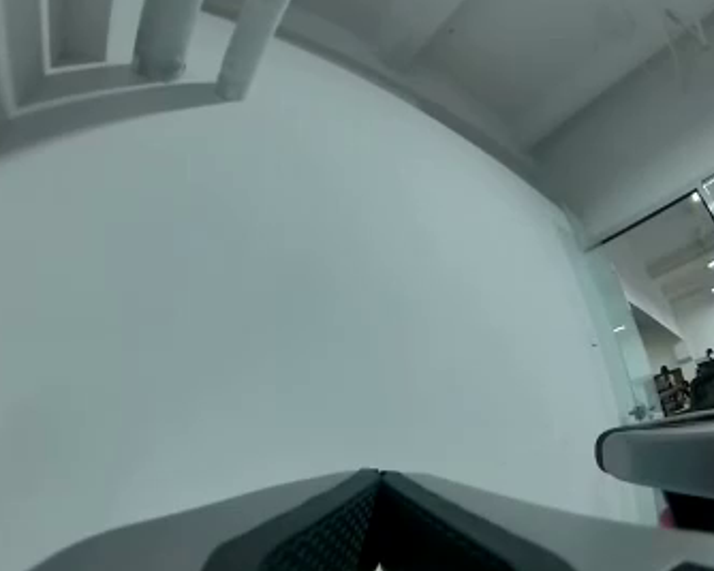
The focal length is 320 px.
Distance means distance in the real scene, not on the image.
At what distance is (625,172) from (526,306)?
6.665 feet

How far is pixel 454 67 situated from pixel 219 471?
9.049ft

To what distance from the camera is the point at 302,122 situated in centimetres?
93.6

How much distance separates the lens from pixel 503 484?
0.71m

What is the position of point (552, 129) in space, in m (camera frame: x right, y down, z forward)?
(1.798, -1.510, 2.604)

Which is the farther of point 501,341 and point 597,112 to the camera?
point 597,112

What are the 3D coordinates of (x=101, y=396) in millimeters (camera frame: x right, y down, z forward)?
(-392, 159, 405)

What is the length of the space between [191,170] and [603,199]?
2.90 m

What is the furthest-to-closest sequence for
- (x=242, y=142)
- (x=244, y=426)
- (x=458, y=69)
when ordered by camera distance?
(x=458, y=69)
(x=242, y=142)
(x=244, y=426)

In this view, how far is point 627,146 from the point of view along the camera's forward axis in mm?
2072

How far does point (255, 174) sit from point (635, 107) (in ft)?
10.13

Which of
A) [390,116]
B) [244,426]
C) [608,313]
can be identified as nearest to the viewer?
[244,426]

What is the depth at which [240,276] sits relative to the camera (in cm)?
61.8

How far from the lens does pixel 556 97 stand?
2311 mm

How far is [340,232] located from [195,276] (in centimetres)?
37.0

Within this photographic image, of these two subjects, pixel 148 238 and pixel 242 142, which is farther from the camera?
pixel 242 142

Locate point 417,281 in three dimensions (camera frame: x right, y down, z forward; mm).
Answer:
(168, -13, 882)

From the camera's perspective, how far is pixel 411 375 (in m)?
0.72

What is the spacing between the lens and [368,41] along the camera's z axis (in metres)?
1.88

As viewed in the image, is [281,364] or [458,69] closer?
[281,364]

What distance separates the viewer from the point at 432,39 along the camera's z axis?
6.475ft

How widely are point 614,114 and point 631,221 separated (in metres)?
0.99

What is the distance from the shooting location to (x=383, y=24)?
1775 mm
